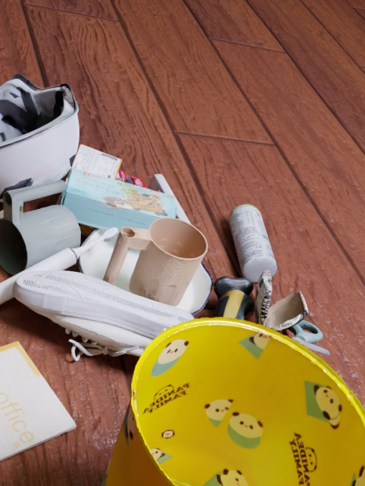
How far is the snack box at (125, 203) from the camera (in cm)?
106.7
